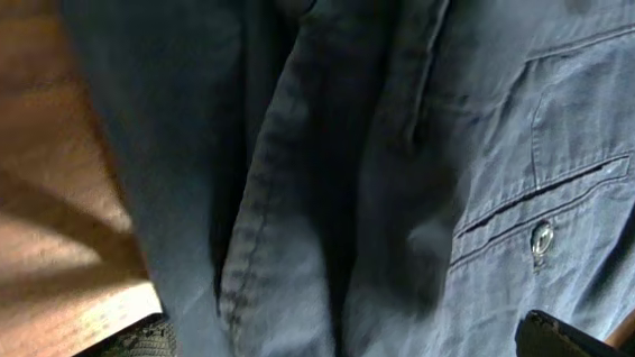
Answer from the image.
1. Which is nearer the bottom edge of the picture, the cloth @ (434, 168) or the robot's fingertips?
The robot's fingertips are nearer the bottom of the picture than the cloth @ (434, 168).
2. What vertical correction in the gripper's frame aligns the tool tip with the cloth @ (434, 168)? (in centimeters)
Shift 3.2 centimeters up.
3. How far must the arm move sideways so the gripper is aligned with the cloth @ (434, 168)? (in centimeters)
Something like 2.8 centimeters right.
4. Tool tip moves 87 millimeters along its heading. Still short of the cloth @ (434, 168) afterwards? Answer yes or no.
no
